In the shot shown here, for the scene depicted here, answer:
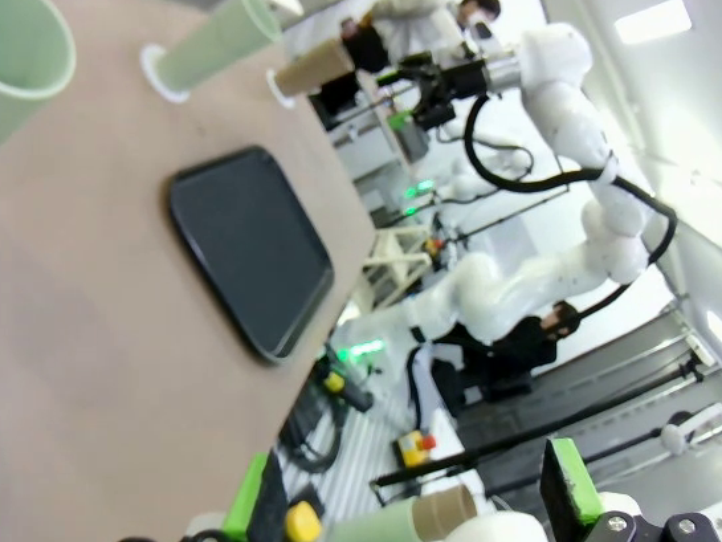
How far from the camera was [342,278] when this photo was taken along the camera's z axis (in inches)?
36.20

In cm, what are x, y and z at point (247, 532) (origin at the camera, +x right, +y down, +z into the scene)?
(-2.6, 5.8, 9.4)

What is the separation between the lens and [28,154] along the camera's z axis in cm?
33.7

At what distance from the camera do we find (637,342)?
3.82 metres

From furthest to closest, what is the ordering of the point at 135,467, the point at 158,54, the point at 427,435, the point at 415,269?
the point at 415,269 → the point at 427,435 → the point at 158,54 → the point at 135,467

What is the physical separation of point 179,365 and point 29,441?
0.605 feet

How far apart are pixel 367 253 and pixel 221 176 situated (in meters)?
0.54

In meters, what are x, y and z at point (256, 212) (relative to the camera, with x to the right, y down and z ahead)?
(-0.152, -0.085, 0.687)

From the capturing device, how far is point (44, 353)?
297 millimetres

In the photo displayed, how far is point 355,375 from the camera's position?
1044mm

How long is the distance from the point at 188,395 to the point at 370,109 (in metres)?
1.94

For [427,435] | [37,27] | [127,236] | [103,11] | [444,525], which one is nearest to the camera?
[37,27]

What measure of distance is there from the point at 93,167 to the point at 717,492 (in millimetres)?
3417

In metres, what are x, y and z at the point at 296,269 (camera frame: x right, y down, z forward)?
(-0.100, -0.002, 0.737)

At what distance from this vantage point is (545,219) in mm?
2419

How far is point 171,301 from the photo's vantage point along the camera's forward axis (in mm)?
455

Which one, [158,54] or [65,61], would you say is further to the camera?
[158,54]

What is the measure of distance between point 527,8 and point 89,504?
168.07 inches

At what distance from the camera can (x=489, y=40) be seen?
0.65 m

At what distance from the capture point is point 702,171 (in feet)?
9.05

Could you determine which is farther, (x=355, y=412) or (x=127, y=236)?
(x=355, y=412)

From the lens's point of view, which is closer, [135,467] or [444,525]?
[135,467]

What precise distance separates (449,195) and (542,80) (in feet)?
5.22
